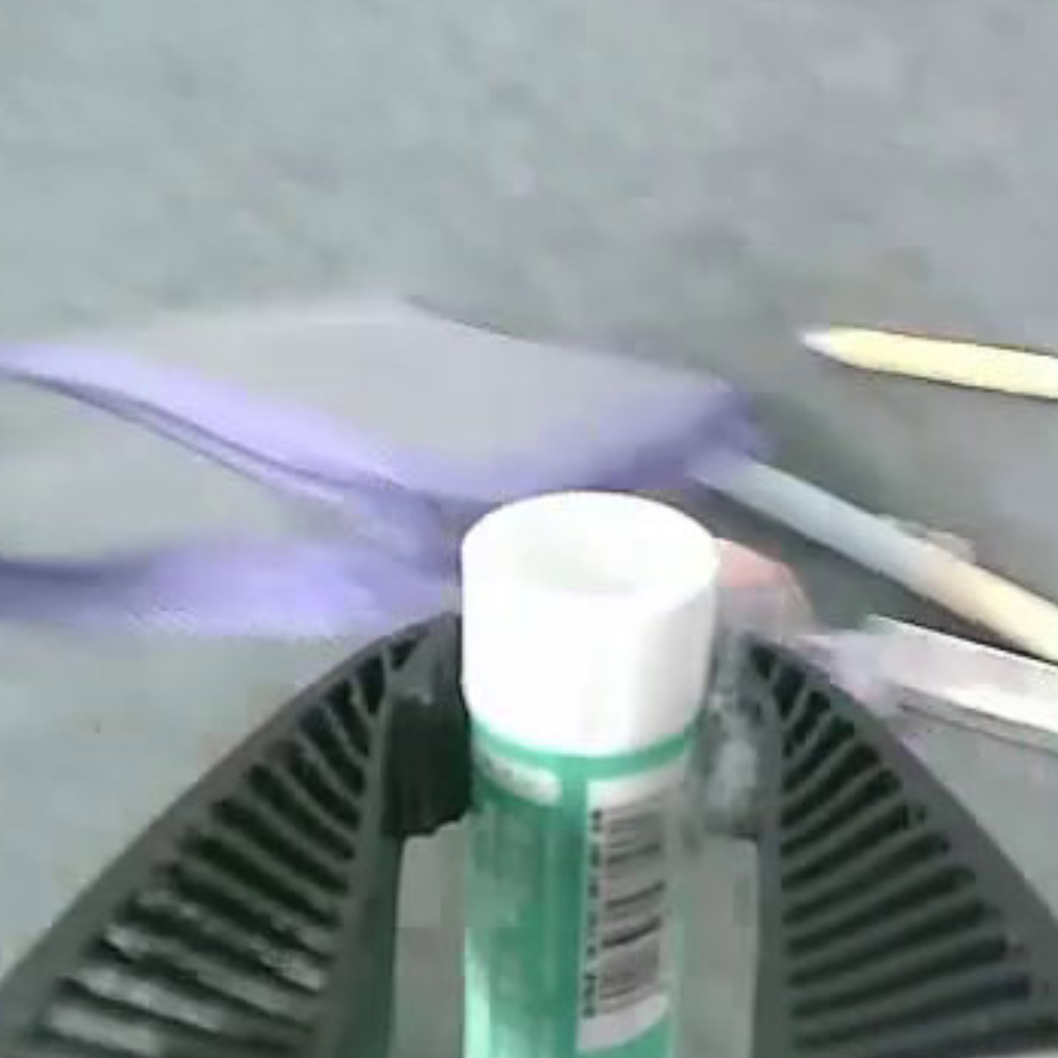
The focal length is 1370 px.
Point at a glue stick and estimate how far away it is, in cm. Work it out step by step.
Pixel: (585, 585)
Opposite edges: (471, 831), (684, 832)
Apparent span = sqrt((684 - 471)**2 + (832 - 831)**2) = 213 px
Physical span ~ 1.9 cm
Distance = focal length * physical span / apparent span = 1370 * 1.9 / 213 = 12.2 cm
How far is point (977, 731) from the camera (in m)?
0.33
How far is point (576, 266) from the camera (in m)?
0.44
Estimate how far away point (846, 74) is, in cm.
45.0
